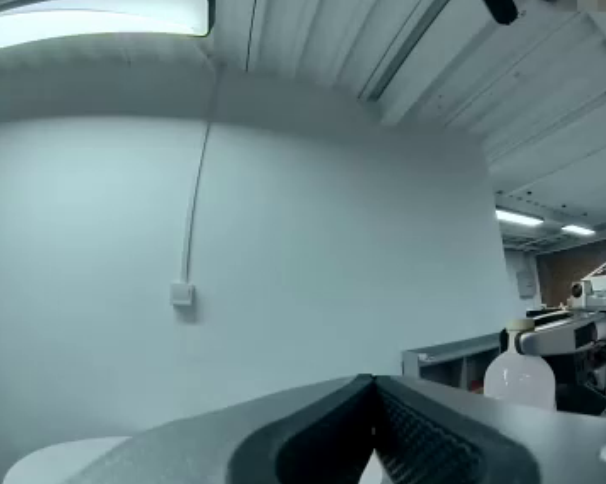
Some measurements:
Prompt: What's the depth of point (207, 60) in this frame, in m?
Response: It's about 1.346 metres away.

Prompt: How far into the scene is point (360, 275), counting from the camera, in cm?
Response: About 128.9 centimetres.

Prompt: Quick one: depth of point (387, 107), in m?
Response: Roughly 1.562 metres.

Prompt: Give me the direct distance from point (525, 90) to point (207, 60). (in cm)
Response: roughly 215.7 centimetres

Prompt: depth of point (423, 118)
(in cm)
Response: Roughly 176.0 centimetres.

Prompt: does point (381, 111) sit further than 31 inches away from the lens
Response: yes

